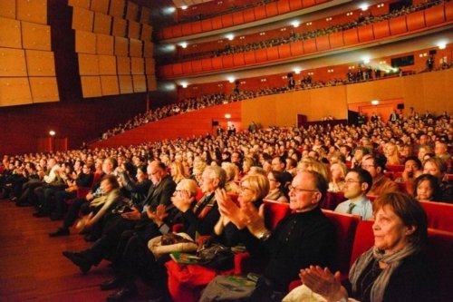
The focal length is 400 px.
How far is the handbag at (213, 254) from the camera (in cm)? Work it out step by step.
Edge pixels: (197, 255), (234, 255)
Real size ≈ 18.4 cm
Apparent size = 234 − 197 = 37 px
Depth = focal length × real size ÷ apparent size = 400 × 18.4 ÷ 37 = 198.9 cm
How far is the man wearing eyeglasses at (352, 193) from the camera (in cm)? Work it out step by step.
Edge pixels: (361, 168), (362, 219)
Real size ≈ 28.7 cm
Apparent size = √((362 − 361)² + (219 − 168)²) = 51 px
Depth = focal length × real size ÷ apparent size = 400 × 28.7 ÷ 51 = 225.1 cm
